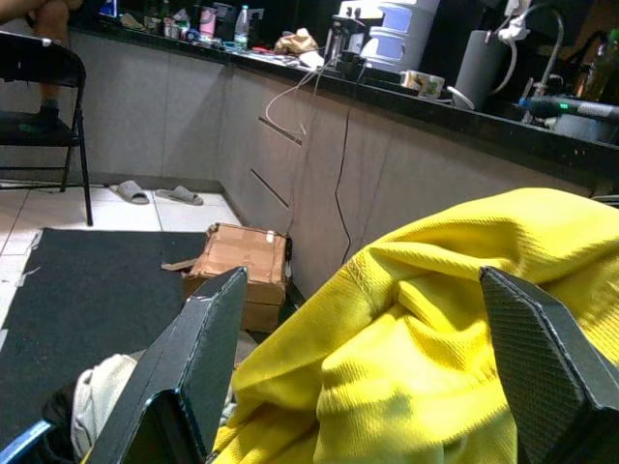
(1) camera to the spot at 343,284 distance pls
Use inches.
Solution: 7.1in
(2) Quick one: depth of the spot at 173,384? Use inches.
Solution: 2.7in
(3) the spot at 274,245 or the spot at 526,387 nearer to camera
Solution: The spot at 526,387
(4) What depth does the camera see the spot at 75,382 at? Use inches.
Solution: 14.8in
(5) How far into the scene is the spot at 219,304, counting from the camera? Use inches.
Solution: 3.5in
